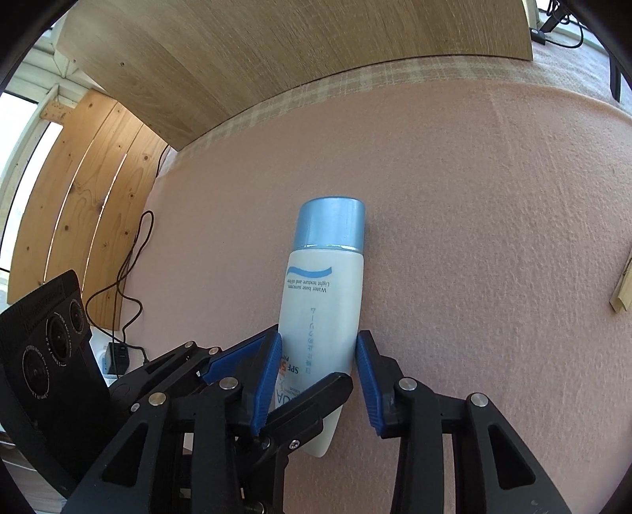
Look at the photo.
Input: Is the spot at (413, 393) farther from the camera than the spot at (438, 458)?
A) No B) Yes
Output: B)
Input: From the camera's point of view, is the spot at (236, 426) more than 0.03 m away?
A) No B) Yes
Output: B)
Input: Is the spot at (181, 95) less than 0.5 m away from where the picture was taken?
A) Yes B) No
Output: A)
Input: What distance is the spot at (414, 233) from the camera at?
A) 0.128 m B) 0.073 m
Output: A)
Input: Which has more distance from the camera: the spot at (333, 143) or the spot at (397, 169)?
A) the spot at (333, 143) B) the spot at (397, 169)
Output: A)
